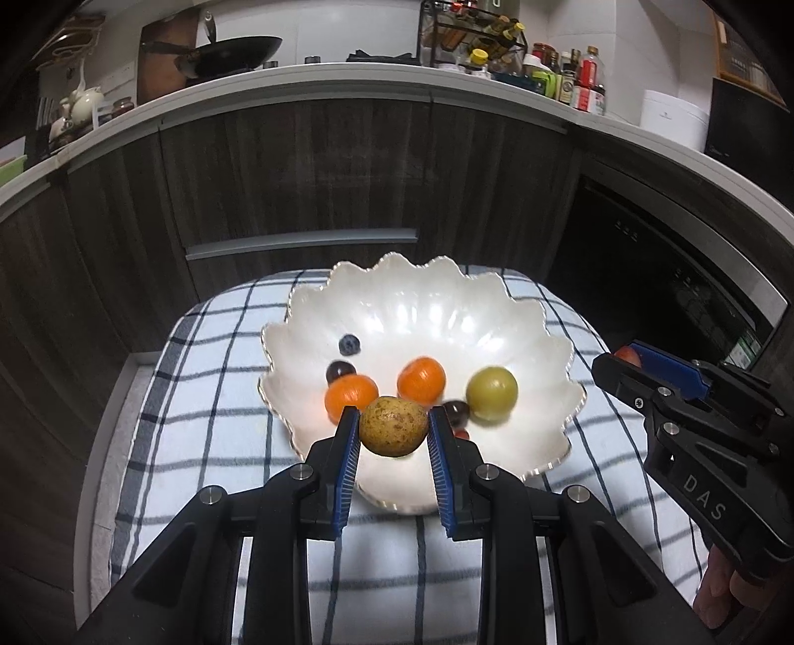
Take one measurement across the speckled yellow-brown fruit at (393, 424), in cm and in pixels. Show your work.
Real size ~ 2.3 cm
Opposite edges: (386, 457), (400, 397)
Size in pixels = sqrt((400 - 386)**2 + (457 - 397)**2) = 62 px
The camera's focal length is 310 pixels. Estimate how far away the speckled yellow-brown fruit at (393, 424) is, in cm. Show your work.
Depth = focal length * real size / size in pixels = 310 * 2.3 / 62 = 11.5 cm
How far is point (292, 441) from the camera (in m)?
0.180
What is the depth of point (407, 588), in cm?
16.3
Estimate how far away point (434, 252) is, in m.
0.749
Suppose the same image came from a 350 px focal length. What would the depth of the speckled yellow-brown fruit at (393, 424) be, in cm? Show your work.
Depth = focal length * real size / size in pixels = 350 * 2.3 / 62 = 13.0 cm
